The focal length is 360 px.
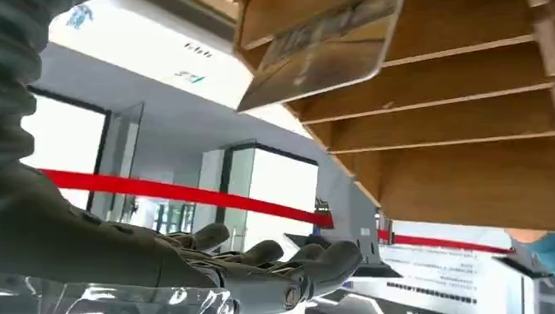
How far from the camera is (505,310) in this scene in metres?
6.682

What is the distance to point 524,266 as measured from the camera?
293.1 cm

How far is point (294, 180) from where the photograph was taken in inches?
159.62

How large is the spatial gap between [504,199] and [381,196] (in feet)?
0.213

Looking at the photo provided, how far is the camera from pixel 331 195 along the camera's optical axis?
5.078ft

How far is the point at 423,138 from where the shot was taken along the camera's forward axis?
161 millimetres

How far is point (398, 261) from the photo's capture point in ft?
26.907

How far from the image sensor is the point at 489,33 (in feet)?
0.364

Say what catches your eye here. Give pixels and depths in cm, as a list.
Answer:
- rack (485,83): 12.6 cm
- card (327,47): 11.0 cm

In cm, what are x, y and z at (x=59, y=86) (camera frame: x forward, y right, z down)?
(271.1, -167.8, -54.0)

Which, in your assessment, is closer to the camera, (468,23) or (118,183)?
(468,23)

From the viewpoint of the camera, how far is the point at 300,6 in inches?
5.24

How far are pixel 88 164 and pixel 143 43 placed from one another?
320.6 cm

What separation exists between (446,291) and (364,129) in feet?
27.858

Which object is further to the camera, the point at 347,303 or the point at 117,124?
the point at 347,303

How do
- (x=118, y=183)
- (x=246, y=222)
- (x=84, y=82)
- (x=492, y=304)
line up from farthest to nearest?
(x=492, y=304) → (x=246, y=222) → (x=84, y=82) → (x=118, y=183)

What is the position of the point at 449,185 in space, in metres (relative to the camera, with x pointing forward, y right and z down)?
(0.198, 0.096, 0.016)

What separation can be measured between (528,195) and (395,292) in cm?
888.2
